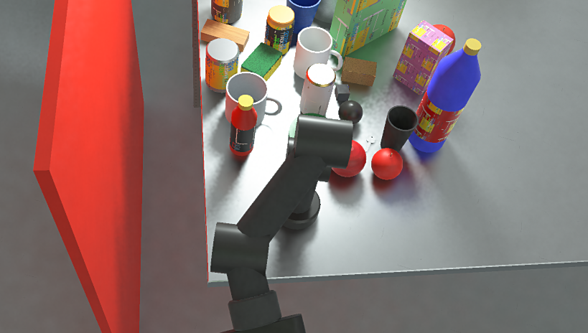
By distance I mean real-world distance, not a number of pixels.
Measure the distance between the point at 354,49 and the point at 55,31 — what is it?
32.34 inches

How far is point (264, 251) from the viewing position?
92.2 cm

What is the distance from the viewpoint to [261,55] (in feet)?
4.892

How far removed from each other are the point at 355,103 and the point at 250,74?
0.799 feet

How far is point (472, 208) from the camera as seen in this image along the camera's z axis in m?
1.384

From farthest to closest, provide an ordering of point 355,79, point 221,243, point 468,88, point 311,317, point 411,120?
1. point 311,317
2. point 355,79
3. point 411,120
4. point 468,88
5. point 221,243

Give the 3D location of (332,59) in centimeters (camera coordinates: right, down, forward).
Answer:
(9.6, -26.4, 156.6)

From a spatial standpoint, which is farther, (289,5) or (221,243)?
(289,5)

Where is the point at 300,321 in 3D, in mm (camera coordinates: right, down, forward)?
(9, 227, 927)

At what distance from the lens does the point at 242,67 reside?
1.468 metres

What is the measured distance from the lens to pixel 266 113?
142.3 cm

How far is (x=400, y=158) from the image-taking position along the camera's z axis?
1.361m

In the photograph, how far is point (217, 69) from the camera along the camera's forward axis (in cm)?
139.9

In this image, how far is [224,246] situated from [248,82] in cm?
58.9

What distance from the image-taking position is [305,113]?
145.2 centimetres

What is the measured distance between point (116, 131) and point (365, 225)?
2.206 feet

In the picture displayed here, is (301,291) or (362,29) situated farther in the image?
(301,291)
